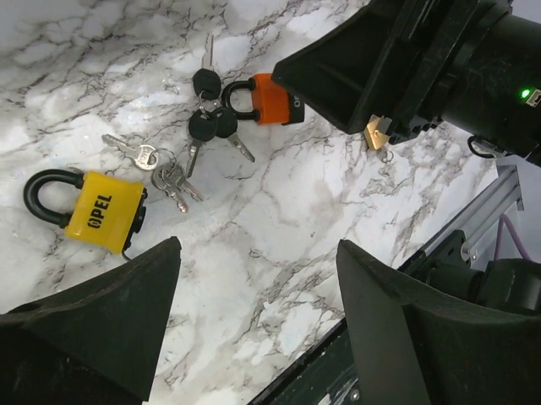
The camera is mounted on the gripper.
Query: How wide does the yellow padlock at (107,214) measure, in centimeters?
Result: 4.2 cm
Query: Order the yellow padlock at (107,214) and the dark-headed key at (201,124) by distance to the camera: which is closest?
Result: the yellow padlock
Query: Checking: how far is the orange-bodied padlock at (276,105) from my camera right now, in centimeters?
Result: 28.2 cm
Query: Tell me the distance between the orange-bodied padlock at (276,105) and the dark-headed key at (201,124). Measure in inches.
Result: 2.7 in
